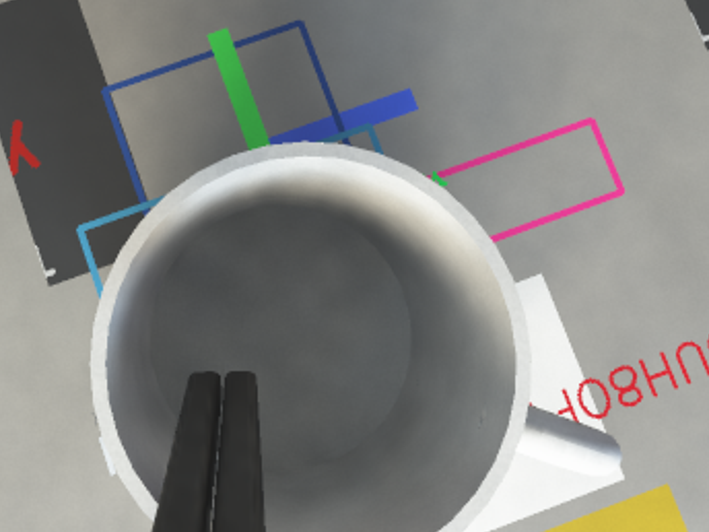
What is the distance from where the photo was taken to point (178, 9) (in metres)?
0.26

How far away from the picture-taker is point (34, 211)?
9.88 inches

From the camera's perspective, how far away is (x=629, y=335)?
27.8 cm

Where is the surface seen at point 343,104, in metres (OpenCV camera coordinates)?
(-0.004, -0.053, 0.267)

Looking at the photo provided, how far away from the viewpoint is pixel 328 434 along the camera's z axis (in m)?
0.26

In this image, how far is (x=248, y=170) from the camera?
6.70 inches

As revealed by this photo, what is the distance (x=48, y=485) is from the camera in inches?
9.81

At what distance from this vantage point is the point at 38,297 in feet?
0.82

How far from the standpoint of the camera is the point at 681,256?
282mm

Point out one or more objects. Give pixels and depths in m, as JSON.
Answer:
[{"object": "mug", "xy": [334, 353], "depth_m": 0.260}]

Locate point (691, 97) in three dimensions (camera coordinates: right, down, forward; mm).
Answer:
(109, -56, 285)
